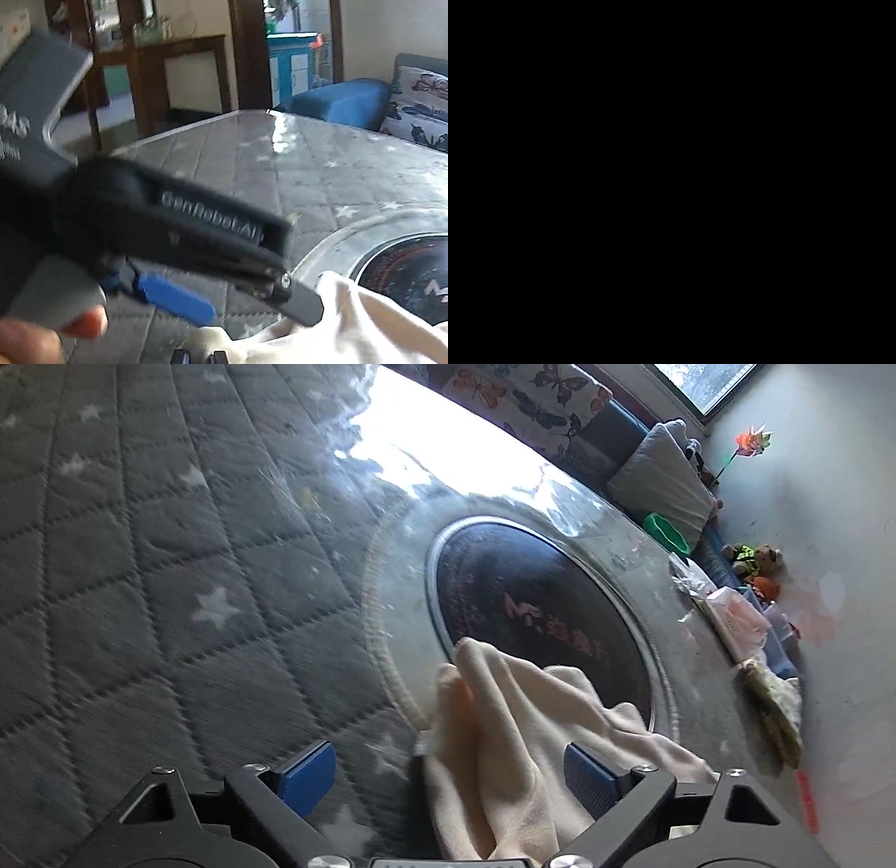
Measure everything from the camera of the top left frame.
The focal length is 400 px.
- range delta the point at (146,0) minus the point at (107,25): -0.9 meters
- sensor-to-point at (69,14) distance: 4.3 meters
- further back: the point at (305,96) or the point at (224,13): the point at (224,13)
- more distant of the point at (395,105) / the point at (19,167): the point at (395,105)
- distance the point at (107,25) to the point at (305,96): 3.5 meters
